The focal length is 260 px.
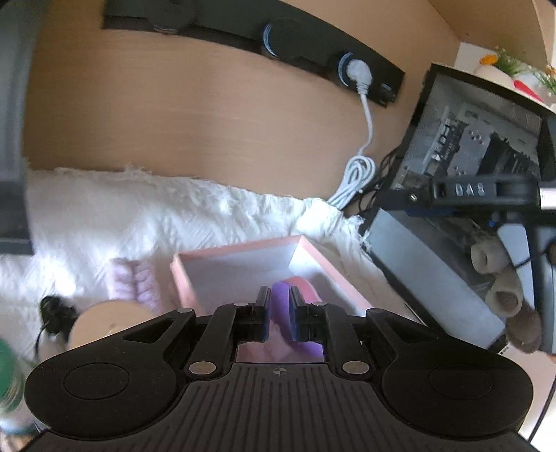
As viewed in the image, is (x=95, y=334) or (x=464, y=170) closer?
(x=95, y=334)

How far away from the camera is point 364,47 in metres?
0.325

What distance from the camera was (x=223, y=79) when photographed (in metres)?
0.299

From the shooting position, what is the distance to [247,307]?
101 millimetres

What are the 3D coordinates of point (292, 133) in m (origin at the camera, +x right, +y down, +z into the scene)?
(0.020, -0.152, 0.396)

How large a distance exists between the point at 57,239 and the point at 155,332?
27.7cm

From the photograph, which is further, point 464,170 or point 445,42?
point 445,42

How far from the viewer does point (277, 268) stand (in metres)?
0.398

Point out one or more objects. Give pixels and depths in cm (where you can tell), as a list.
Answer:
- lilac fuzzy scrunchie [134, 283]: 22.7 cm
- round beige lid [104, 325]: 13.8 cm
- pink open box [323, 259]: 35.7 cm
- black clip [52, 309]
- computer case [469, 173]
- white fluffy cloth [145, 212]: 29.0 cm

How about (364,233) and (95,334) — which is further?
(364,233)

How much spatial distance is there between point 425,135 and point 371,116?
0.366ft

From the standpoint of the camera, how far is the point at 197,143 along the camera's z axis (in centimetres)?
34.0

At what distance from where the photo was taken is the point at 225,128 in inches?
13.58

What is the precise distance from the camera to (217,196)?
15.11 inches

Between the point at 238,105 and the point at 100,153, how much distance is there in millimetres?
202

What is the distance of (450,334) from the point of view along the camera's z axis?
1.050 feet

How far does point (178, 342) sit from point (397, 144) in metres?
0.568

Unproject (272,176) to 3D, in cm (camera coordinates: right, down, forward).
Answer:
(-1.2, -8.9, 43.0)
